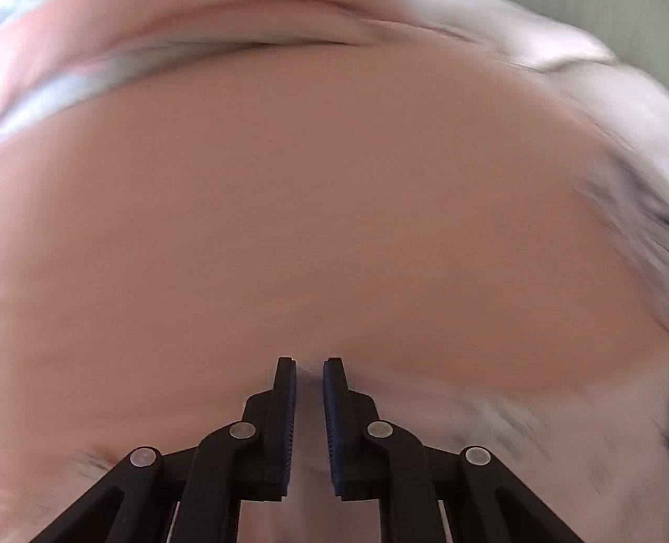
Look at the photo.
For my depth test, please say which of the point at (375,106) and the point at (434,251) is the farther object.
Answer:
The point at (375,106).
I need to know which of the point at (239,335) and the point at (289,100) is farther from the camera.
Answer:
The point at (289,100).
Is distance camera to the point at (145,404) smaller than 75 millimetres?
Answer:
Nope.
quick q: the point at (543,495) under 40 millimetres from the cam?
Answer:
Nope.
Next, the distance between the point at (434,251) and the point at (543,495). No need to be exact.
Answer:
134 millimetres.
Can you tell how far the point at (62,343) is from the camera? No need to be exact.
Answer:
124 millimetres.
